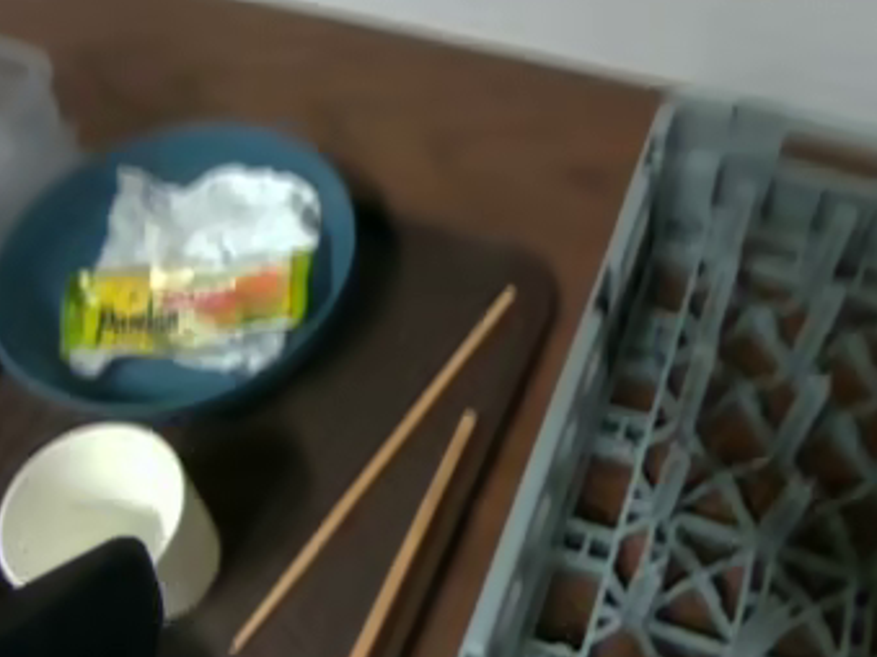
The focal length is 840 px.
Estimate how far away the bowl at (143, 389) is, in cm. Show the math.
True size ≈ 20.0 cm
Opposite edges: (4, 361), (344, 191)
Apparent size = √((344 - 4)² + (361 - 191)²) = 380 px
Depth = focal length · true size / apparent size = 840 · 20.0 / 380 = 44.2 cm
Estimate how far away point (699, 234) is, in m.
0.530
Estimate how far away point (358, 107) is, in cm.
61.5
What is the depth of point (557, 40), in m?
0.630
